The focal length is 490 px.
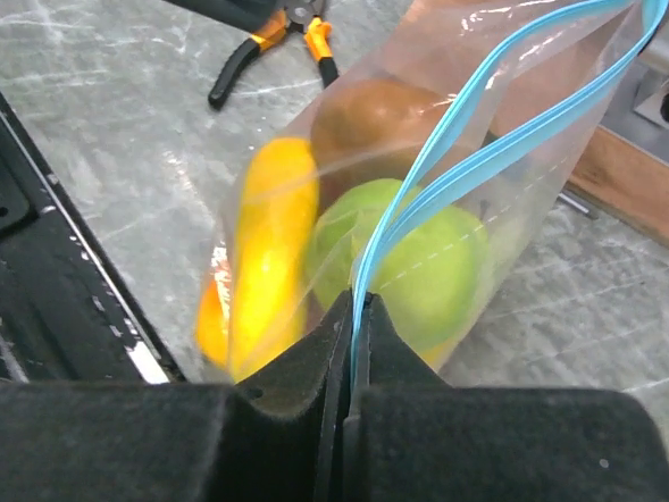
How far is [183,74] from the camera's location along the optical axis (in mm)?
366

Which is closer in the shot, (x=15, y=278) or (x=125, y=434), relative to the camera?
(x=125, y=434)

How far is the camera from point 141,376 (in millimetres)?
307

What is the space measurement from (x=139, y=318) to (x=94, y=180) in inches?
3.87

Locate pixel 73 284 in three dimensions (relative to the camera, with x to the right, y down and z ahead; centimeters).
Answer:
(-15.9, 2.0, 31.7)

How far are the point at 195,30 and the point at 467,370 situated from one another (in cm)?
31.9

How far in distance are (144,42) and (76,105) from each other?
0.221 ft

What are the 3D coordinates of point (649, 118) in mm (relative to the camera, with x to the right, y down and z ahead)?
(264, -111, 386)

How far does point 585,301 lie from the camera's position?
0.354 metres

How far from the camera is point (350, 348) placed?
0.330ft

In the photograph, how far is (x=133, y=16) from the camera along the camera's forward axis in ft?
1.228

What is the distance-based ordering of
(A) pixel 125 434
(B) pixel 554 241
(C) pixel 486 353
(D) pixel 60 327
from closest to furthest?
(A) pixel 125 434 < (D) pixel 60 327 < (C) pixel 486 353 < (B) pixel 554 241

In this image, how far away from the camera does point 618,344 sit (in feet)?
1.141

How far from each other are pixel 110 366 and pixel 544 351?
0.284 metres

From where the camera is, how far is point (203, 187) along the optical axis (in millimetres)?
345

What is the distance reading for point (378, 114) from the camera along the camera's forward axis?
22.4 centimetres

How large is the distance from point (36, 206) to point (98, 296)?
7.2 centimetres

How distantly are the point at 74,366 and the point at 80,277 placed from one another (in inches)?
2.11

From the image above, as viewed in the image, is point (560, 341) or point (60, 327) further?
point (560, 341)

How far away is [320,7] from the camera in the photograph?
38.5cm

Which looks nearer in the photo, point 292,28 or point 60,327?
point 60,327

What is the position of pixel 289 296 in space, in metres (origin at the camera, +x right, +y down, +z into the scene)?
(-0.018, 0.019, 0.209)

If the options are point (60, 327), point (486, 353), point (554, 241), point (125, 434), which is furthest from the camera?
point (554, 241)
